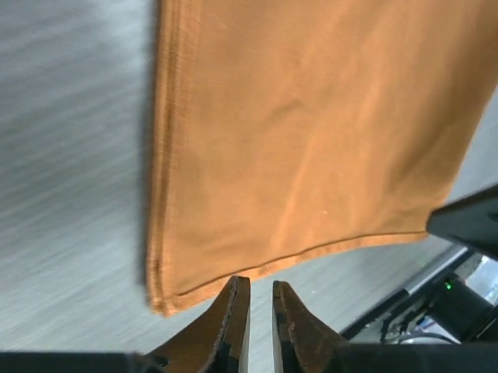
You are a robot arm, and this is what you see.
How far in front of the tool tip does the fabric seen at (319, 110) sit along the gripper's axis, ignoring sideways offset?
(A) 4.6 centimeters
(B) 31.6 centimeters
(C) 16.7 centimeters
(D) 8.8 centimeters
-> D
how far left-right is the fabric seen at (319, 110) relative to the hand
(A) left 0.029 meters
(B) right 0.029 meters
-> B
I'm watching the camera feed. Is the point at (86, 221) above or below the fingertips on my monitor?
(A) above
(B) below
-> A
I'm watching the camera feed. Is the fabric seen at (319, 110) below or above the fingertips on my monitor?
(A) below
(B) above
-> B
